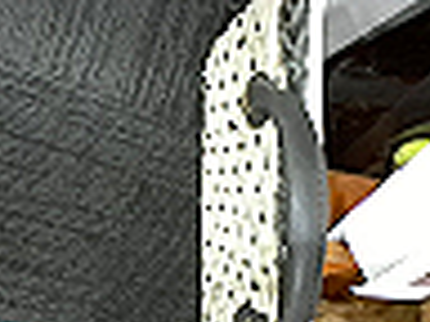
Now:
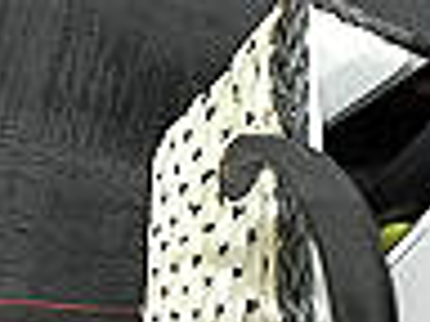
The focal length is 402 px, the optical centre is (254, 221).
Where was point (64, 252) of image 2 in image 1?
[146, 273]
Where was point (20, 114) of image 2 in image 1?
[105, 69]
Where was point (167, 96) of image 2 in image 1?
hidden
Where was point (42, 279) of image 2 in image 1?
[113, 309]
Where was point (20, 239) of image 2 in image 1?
[88, 249]
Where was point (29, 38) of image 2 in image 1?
out of view
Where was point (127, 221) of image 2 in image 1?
hidden
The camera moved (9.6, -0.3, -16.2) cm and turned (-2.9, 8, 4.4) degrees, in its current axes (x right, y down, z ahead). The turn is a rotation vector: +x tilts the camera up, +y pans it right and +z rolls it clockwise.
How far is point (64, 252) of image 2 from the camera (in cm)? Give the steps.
Same point in image 1: (146, 273)
Lens distortion: small
With the camera's turn undone = (146, 273) rotated by (2.9, -8, -4.4) degrees = (88, 265)
Parallax in x = 88 − 64 = 24 px
Pixels from centre = 88 − 254 = -166 px
Depth = (focal length × move right − pixels from centre × move ahead) / parallax = (402 × 9.6 − (-166) × (-16.2)) / 24 = (3859.2 − 2689.2) / 24 = 1170 / 24 = 48.8 cm
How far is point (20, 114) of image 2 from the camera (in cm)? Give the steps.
Same point in image 1: (105, 69)
Lens distortion: small
With the camera's turn undone = (105, 69) rotated by (2.9, -8, -4.4) degrees = (20, 49)
Parallax in y = 49 − 114 = -65 px
Pixels from centre = 49 − 221 = -172 px
Depth = (focal length × move down − pixels from centre × move ahead) / parallax = (402 × (-0.3) − (-172) × (-16.2)) / (-65) = (-120.6 − 2786.4) / (-65) = -2907 / (-65) = 44.7 cm
